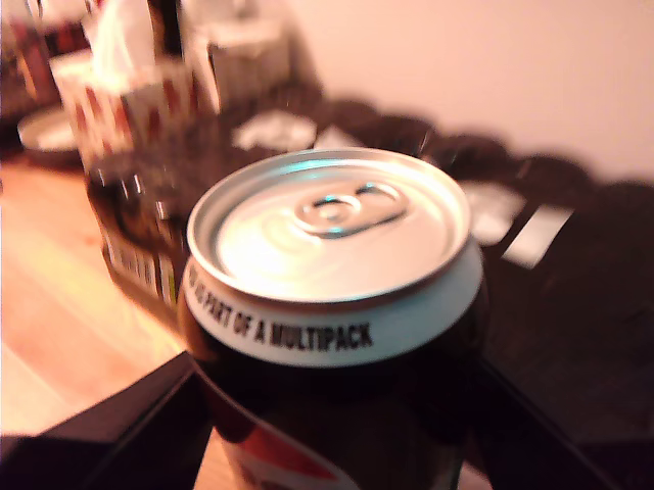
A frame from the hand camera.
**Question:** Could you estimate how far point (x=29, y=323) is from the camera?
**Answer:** 14.9 in

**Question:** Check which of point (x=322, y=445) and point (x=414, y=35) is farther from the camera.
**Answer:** point (x=414, y=35)

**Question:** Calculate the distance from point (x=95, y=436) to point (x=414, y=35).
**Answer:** 16.9 in

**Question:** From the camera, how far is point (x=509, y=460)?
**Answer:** 3.9 in

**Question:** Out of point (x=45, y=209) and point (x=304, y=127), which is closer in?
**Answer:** point (x=304, y=127)

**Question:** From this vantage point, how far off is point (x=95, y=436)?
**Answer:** 3.0 in

